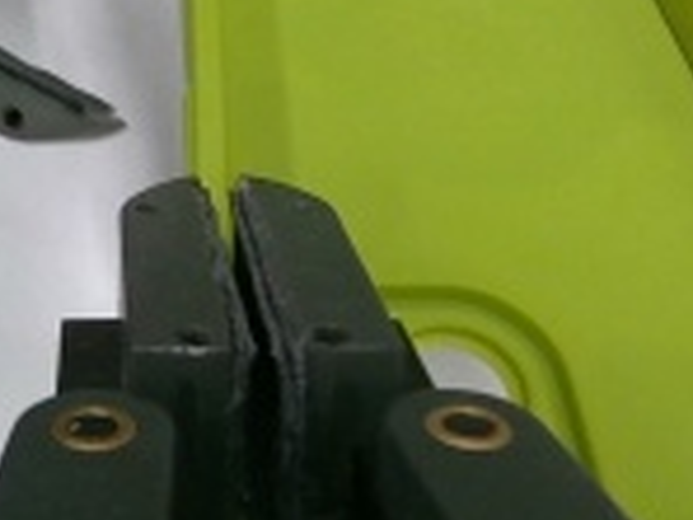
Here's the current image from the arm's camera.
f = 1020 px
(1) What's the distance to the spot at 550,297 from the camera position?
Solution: The spot at 550,297 sits 137 mm from the camera.
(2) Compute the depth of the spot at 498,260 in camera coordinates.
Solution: Measured from the camera, the spot at 498,260 is 139 mm away.
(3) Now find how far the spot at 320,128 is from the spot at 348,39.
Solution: distance from the spot at 348,39 to the spot at 320,128 is roughly 20 mm
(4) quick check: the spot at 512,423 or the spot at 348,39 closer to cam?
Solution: Of the spot at 512,423 and the spot at 348,39, the lower depth value goes to the spot at 512,423.
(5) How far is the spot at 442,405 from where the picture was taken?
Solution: The range from the camera to the spot at 442,405 is 73 mm.
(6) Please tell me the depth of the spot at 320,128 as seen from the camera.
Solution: In camera coordinates, the spot at 320,128 has a depth of 145 mm.
